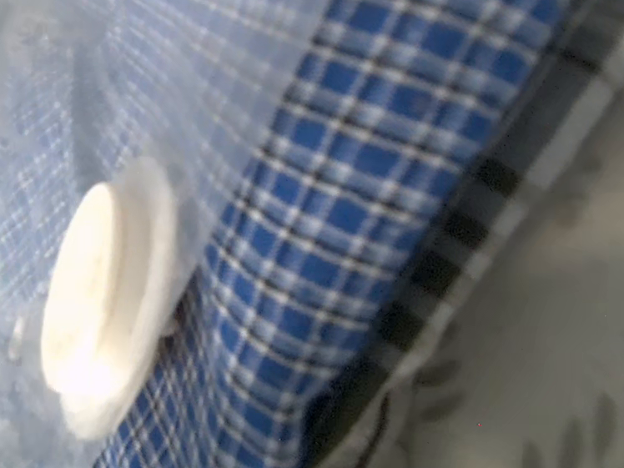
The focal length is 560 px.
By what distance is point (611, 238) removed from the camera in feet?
0.32

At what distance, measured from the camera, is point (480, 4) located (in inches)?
2.86

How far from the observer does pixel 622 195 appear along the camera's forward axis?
0.321 ft

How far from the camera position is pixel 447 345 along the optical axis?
115 mm

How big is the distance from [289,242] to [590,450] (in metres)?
0.06

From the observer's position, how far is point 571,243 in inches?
4.02

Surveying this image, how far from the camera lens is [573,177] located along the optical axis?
10.3cm

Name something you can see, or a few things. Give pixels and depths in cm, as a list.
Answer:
- shirt [362, 127]: 7.6 cm

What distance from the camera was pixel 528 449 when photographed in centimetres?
10.3

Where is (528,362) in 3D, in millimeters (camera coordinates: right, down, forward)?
(34, 20, 104)

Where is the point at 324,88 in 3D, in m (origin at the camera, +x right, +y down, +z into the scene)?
(0.001, -0.019, 0.080)

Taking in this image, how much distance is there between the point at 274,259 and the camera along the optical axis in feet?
0.26
